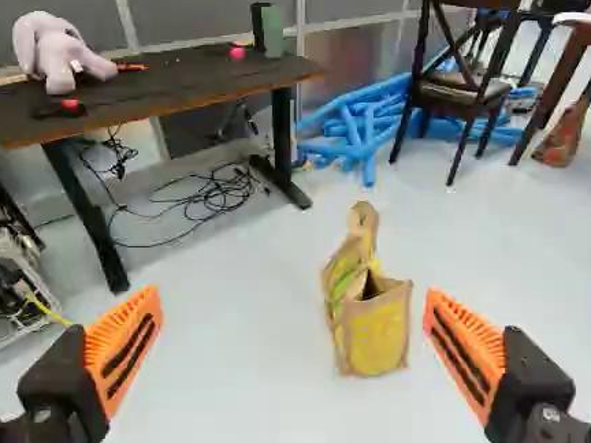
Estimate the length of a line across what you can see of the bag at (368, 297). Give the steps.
Physical span ≈ 54.7 cm
Opposite edges: (354, 207), (380, 374)
Span in pixels = sqrt((380 - 354)^2 + (374 - 207)^2) = 169 px
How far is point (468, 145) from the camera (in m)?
2.142
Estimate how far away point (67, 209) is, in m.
1.581
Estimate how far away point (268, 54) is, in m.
1.339
